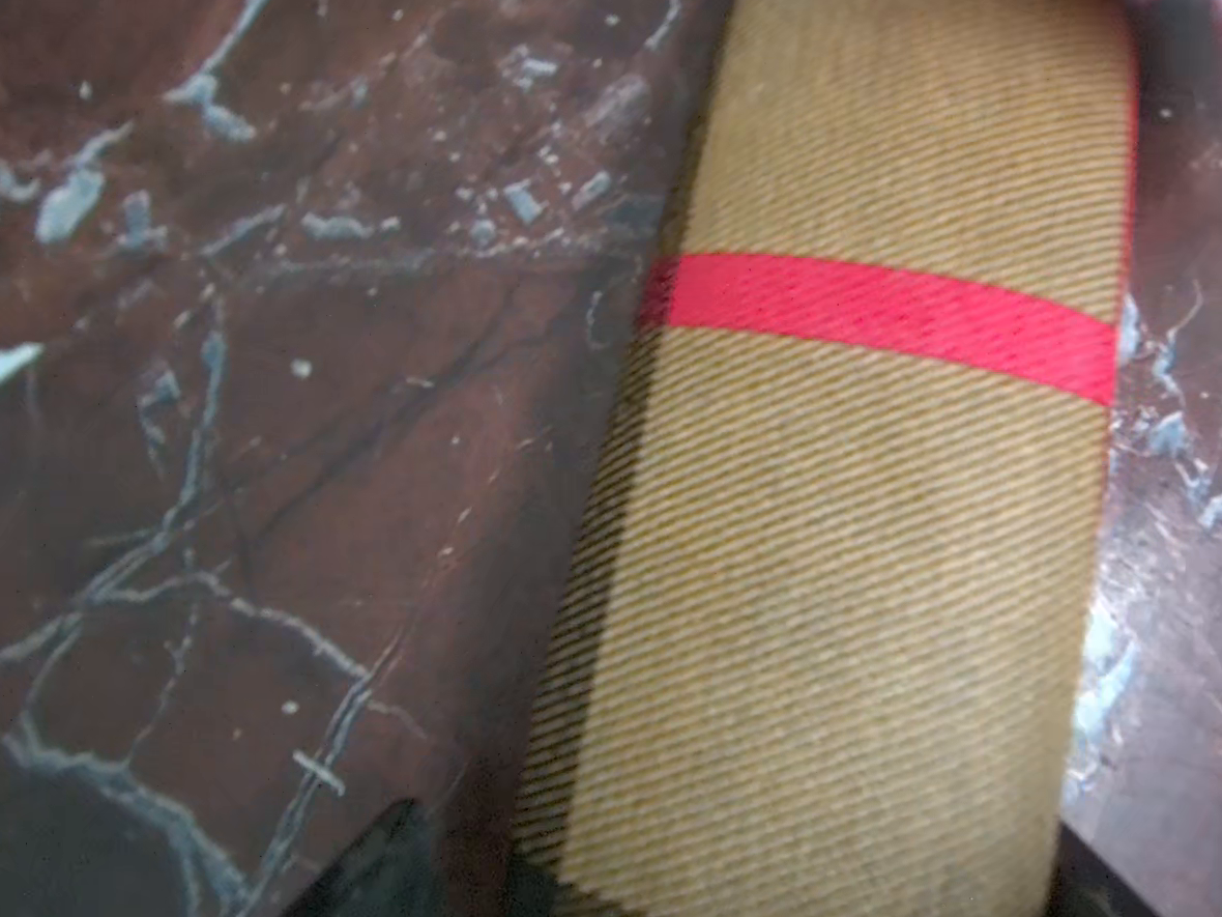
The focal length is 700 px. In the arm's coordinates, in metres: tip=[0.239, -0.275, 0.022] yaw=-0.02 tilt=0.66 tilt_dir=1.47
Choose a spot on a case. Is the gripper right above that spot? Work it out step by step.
Case: at (881, 511)
Going straight down, the gripper lands at: (711, 821)
Offset right in the image ≈ 0.018 m
Offset up in the image ≈ 0.037 m
Image right, in the arm's axes = (cos(yaw), sin(yaw)) = (cos(-0.02), sin(-0.02)) = (1.000, -0.020)
Image up, in the arm's axes = (-sin(yaw), cos(yaw)) = (0.020, 1.000)
Move = offset right × image right + offset up × image up = 0.018 × (1.000, -0.020) + 0.037 × (0.020, 1.000) = (0.019, 0.037) m
New position = tip + move = (0.239, -0.275) + (0.019, 0.037) = (0.258, -0.238) m
Length of the move = √(0.019² + 0.037²) = 0.042 m
Lined up (within 0.02 m)? 0.042 ≥ 0.02, so no
